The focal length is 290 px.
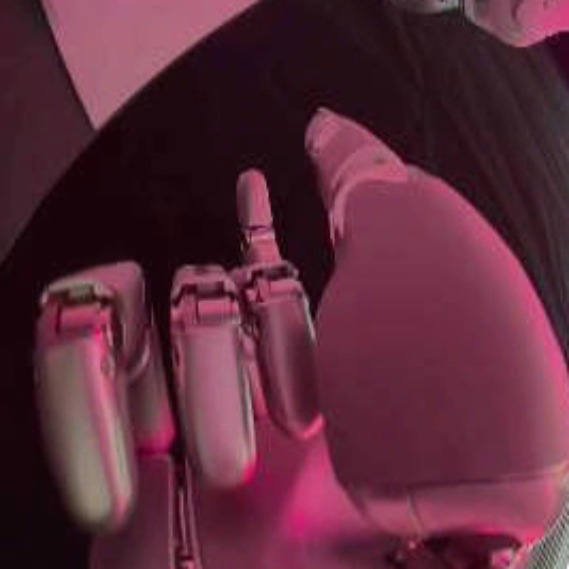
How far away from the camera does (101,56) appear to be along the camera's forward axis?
0.536 ft

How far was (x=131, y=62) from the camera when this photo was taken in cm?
19.5

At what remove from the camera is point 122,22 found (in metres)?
0.155

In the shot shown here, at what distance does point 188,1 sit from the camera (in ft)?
0.630

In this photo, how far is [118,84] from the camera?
202mm

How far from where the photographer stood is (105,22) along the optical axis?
0.143 metres

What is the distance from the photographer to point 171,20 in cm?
19.6

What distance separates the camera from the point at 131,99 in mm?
231

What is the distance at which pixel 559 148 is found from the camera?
1063 millimetres

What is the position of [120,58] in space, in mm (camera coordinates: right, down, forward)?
(-138, -137, 182)
